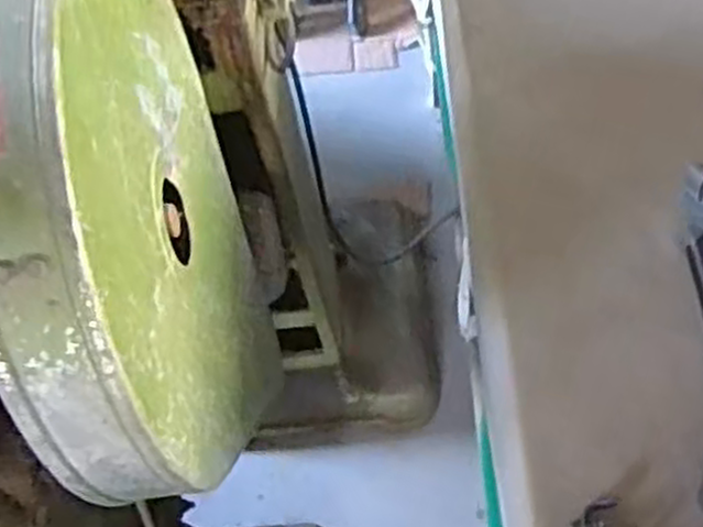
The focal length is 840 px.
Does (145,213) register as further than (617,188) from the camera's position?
No

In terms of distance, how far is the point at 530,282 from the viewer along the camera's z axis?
0.868 metres

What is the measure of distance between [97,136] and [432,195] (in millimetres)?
1443

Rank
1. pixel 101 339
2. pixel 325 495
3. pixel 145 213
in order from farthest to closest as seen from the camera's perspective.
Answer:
pixel 325 495 > pixel 145 213 > pixel 101 339

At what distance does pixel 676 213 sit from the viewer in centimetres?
87.9

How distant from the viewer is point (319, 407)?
1549 millimetres

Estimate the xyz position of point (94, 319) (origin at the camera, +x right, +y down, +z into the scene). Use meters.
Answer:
(-0.142, 0.034, 0.484)

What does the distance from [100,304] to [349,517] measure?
1.146 m

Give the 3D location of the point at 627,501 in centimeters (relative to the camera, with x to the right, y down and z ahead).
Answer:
(25.0, 21.4, 71.3)

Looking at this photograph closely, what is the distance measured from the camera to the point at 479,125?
1007mm

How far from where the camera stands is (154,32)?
71.1cm

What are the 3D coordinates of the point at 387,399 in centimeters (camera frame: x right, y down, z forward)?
(7.2, 26.3, 157.4)

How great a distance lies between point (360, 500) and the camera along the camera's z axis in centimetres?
155.4

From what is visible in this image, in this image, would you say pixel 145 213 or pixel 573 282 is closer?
pixel 145 213

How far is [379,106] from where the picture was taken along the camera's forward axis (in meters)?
2.257

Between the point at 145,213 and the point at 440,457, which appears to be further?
the point at 440,457

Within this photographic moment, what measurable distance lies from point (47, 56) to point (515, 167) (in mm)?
542

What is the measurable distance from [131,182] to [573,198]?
1.623 feet

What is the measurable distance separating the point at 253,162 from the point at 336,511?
2.414ft

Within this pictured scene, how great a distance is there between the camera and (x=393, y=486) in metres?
1.570

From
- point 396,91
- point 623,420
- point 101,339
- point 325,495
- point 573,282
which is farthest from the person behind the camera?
point 396,91

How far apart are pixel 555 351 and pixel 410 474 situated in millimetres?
823

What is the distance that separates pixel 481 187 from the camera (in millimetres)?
980
